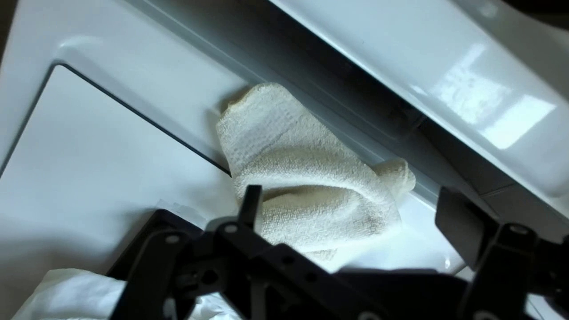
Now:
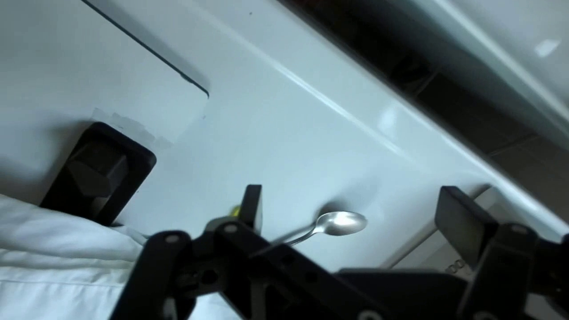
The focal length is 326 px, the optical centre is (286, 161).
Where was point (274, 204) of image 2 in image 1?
hidden
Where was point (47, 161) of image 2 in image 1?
[116, 236]
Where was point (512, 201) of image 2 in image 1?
hidden
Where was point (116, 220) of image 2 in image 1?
hidden
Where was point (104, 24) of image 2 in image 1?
[172, 141]
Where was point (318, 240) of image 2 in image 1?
hidden
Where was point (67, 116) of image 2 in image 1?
[136, 204]
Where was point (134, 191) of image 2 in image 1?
hidden
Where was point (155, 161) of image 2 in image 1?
hidden
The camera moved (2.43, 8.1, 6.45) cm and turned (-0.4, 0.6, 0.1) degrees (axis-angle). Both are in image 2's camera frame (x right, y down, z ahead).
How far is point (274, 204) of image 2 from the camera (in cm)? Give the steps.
Match in image 1: hidden, so can't triangulate
Estimated depth ≈ 32.6 cm
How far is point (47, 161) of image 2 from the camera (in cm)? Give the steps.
Match in image 1: (116, 236)
Lens distortion: small
Without the rotation = (116, 236) rotated by (0.4, -0.6, -0.1) degrees = (112, 234)
Disparity in y = 234 - 161 = 73 px
Pixels from centre = 234 - 161 = 73 px
Depth = (focal length · move down - pixels from centre · move ahead) / disparity = (326 · 8.1 - 73 · 6.45) / 73 = (2640.6 - 470.85) / 73 = 2169.75 / 73 = 29.7 cm
